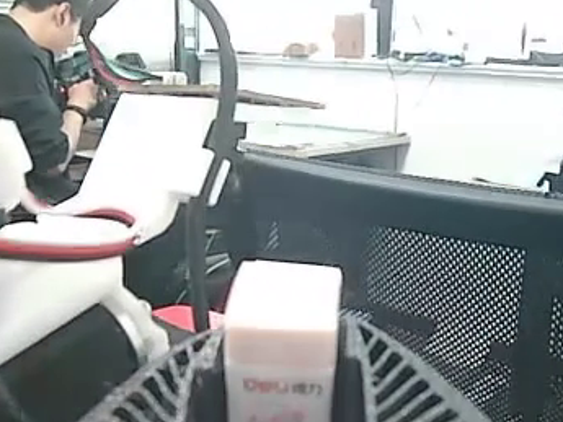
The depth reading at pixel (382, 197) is 49 centimetres.
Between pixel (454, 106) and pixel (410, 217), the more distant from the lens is pixel (454, 106).
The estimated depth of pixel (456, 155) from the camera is 272 centimetres.
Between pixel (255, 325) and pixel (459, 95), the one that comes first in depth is pixel (255, 325).
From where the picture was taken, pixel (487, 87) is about 259 centimetres away.
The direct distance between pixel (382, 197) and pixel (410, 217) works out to 2 centimetres.
